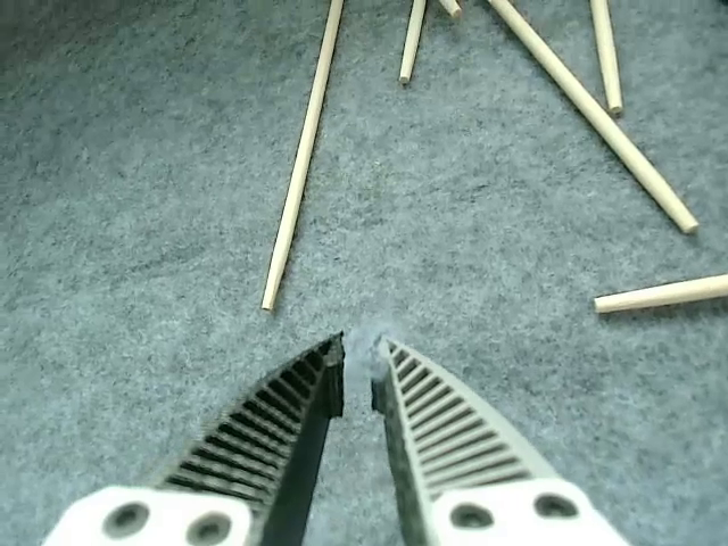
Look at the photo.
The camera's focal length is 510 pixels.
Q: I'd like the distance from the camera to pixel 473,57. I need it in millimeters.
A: 207
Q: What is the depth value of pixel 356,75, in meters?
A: 0.222
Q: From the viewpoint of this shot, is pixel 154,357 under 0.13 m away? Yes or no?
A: No
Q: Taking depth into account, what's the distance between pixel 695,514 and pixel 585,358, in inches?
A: 1.8
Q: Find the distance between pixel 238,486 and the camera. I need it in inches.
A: 3.3
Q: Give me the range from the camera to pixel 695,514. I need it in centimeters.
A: 12.6
